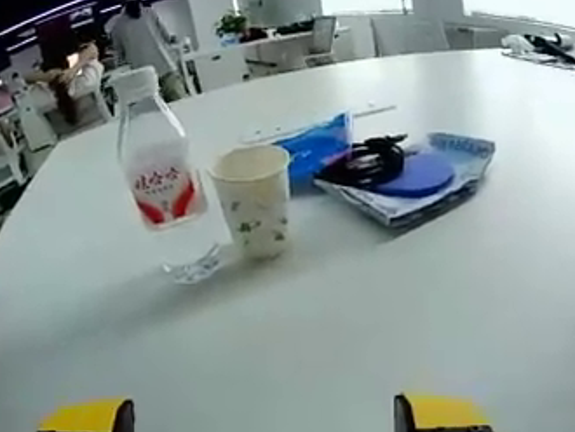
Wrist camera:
In this photo, of the patterned paper cup at pixel (253, 201) and the point at (333, 382), the more distant one is the patterned paper cup at pixel (253, 201).
From where the picture was taken, the red label at pixel (157, 178) is about 25 cm away.
The distance from the camera to the blue disc at pixel (413, 176) is 38 cm.
Relative to the camera, the blue packet at pixel (314, 143) sits at a depth of 41 cm.
Looking through the camera, the round white table at pixel (270, 347) is about 23 cm away.
Looking through the camera, the point at (534, 263) is about 25 cm away.
The estimated distance from the blue packet at pixel (314, 143) to the blue disc at pixel (413, 176) is 12 cm.
Of the point at (279, 431) and the point at (422, 199), the one nearer the lens is the point at (279, 431).
